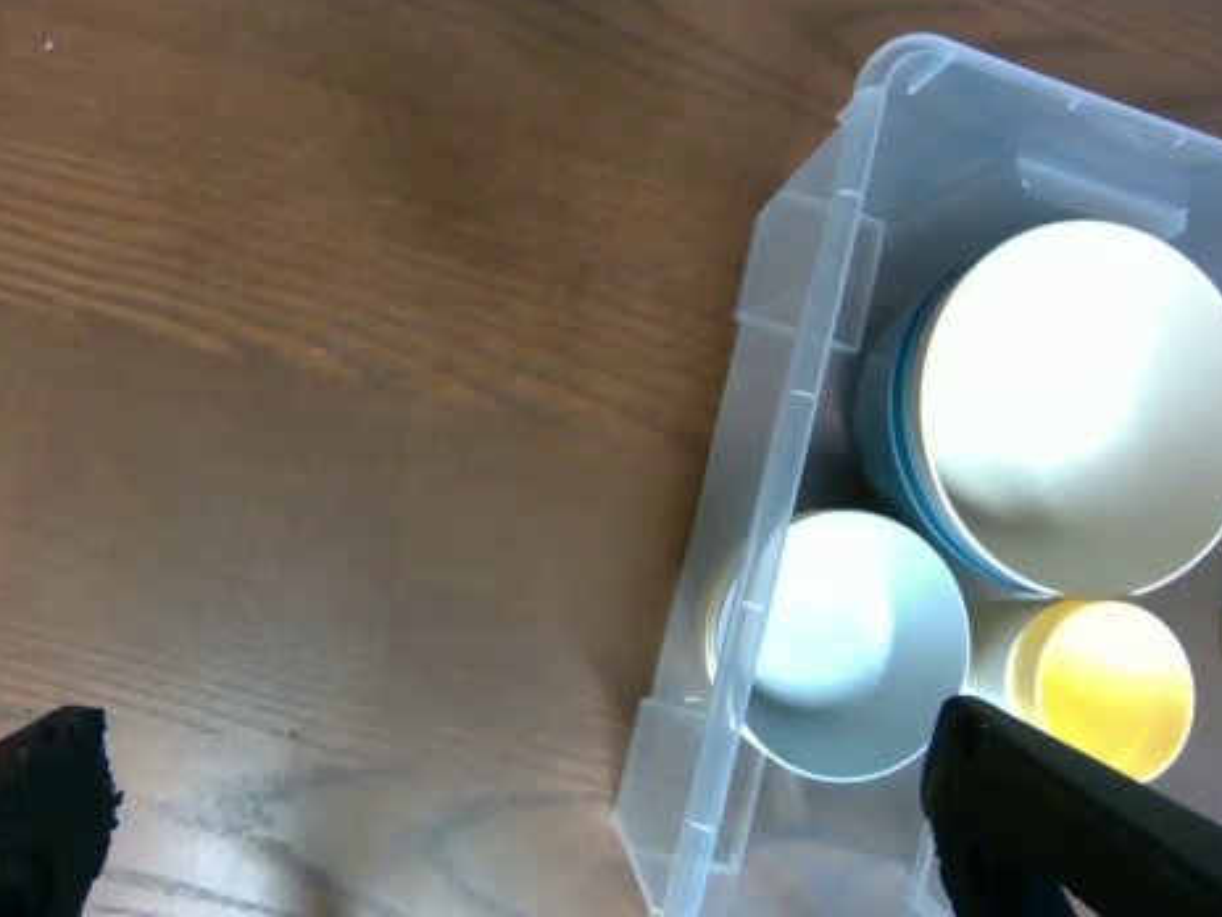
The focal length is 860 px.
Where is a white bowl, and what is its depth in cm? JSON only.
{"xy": [1083, 378], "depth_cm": 41.8}
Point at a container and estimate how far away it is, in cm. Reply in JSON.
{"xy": [973, 154], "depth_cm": 39.0}
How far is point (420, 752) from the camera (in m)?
0.42
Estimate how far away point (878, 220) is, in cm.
46.0
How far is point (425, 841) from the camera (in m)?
0.42
